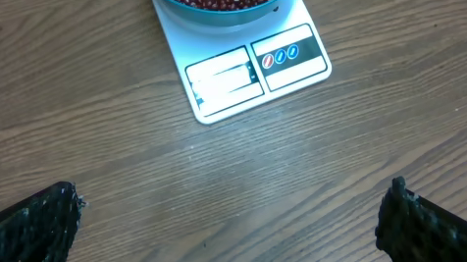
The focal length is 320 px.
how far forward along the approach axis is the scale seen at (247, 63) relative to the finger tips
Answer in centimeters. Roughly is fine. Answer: Roughly 24 cm ahead of the tips.
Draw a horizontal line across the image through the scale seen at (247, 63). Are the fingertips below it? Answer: Yes.
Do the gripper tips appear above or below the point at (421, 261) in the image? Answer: The gripper tips appear above the point at (421, 261) in the image.
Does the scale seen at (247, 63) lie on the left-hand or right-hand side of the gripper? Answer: I'd say right.
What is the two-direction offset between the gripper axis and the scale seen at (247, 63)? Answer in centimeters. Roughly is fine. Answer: It's 1 cm to the right and 5 cm down.
